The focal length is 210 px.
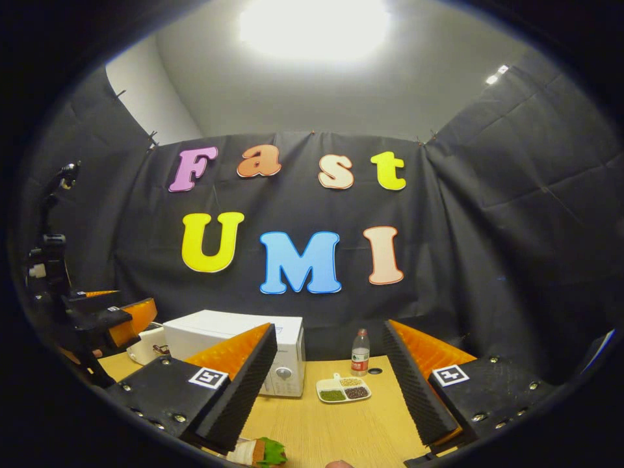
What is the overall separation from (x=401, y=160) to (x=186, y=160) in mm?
1219

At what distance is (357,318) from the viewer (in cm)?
79.3

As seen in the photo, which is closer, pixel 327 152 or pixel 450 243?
pixel 450 243

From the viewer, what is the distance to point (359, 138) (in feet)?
3.56

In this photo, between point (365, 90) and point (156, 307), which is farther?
point (365, 90)

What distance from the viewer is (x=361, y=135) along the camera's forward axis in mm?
1093

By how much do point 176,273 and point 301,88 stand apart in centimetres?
217.4

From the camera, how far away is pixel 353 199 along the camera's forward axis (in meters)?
0.96

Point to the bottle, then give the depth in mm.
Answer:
(361, 353), 564 mm

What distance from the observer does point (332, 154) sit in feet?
3.38

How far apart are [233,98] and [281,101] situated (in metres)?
0.56

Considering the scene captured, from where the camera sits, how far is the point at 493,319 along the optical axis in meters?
0.51

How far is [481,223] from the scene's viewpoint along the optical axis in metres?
0.66

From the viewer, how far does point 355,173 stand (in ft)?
3.29

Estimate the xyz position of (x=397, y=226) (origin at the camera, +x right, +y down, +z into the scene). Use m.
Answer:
(0.400, -0.041, 0.916)

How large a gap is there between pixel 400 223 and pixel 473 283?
46.7 cm

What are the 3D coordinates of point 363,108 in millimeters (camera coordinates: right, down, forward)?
(527, -1576, 1849)

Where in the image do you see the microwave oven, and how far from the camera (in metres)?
(209,327), 0.500 metres

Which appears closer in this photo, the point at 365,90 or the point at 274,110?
the point at 365,90

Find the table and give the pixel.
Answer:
[331,429]
